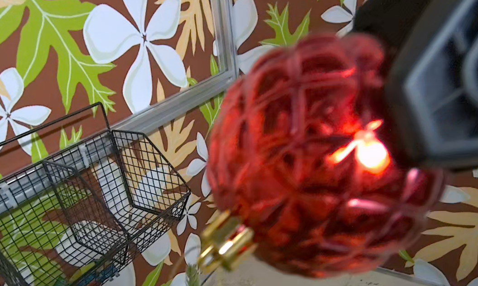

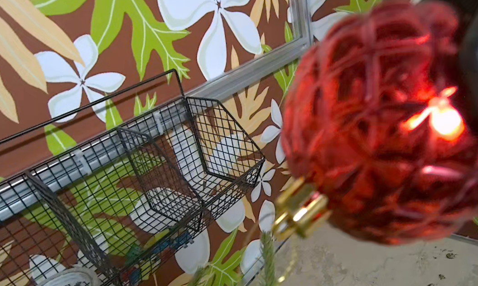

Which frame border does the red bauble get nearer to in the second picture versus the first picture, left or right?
right
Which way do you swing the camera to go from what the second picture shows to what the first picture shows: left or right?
right
